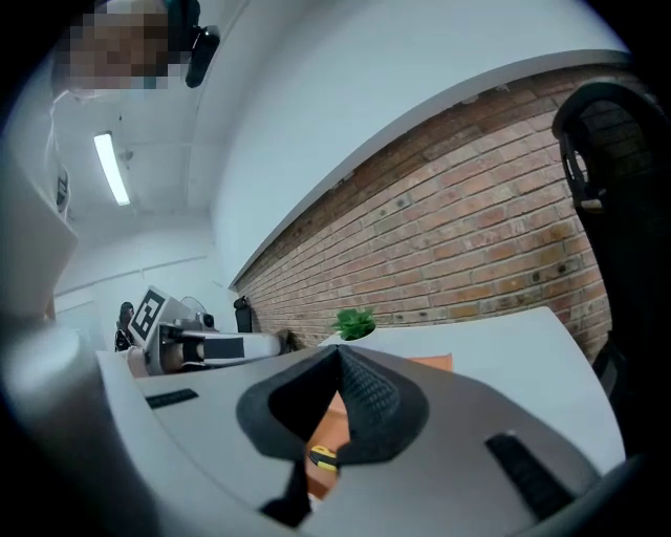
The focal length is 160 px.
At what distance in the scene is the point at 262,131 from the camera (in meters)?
0.927

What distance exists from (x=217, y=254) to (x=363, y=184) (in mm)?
3103

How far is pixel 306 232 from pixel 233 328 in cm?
271.2

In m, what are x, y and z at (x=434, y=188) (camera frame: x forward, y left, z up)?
(0.496, -0.357, 0.293)

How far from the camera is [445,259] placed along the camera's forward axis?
0.528 m

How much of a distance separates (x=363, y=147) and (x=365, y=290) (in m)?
0.640

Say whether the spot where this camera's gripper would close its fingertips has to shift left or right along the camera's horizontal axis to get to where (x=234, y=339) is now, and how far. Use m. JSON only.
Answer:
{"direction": "left", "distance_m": 0.088}

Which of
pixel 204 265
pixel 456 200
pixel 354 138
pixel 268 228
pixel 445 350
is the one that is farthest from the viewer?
pixel 204 265

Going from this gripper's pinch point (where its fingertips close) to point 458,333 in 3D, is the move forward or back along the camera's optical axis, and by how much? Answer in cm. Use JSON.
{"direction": "forward", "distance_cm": 26.4}

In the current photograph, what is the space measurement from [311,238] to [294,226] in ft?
0.678

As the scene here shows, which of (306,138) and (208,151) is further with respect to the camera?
(208,151)

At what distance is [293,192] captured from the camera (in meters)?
0.809

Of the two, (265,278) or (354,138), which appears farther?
(265,278)

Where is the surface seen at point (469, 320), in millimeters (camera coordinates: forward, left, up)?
(492, -508, -204)

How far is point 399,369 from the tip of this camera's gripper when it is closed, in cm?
5.5

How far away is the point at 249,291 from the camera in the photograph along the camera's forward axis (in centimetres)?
215.0

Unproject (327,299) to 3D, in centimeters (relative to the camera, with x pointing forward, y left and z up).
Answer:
(100.4, 6.4, -20.5)

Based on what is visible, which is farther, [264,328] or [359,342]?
[264,328]

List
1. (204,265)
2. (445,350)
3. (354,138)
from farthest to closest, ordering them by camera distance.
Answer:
(204,265), (354,138), (445,350)

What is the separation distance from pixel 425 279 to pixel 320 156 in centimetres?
70.6

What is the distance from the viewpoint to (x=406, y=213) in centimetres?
58.9

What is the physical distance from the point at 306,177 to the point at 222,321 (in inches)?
117.79

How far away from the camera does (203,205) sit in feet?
8.092

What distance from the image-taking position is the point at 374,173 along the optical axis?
63.1 cm

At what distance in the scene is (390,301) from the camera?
71.6 cm

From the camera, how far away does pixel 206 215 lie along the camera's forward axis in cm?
260.0

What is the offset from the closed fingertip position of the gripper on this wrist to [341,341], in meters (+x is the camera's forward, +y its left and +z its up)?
(0.515, -0.022, -0.253)
